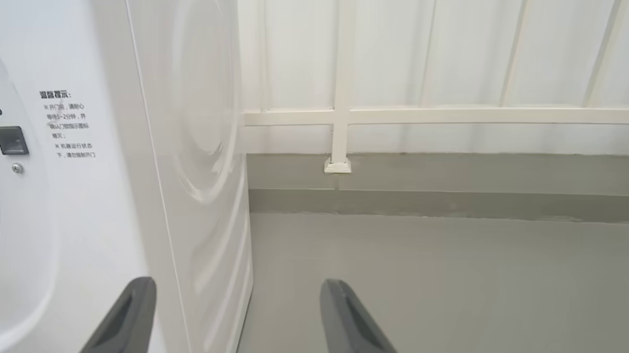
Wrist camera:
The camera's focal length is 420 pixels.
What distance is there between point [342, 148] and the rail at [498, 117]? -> 0.38 m
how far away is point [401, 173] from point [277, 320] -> 0.63 m
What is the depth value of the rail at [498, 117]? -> 1.20 m
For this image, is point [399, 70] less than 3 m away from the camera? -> yep
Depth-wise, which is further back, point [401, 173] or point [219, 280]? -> point [401, 173]
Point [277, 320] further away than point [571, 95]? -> nope
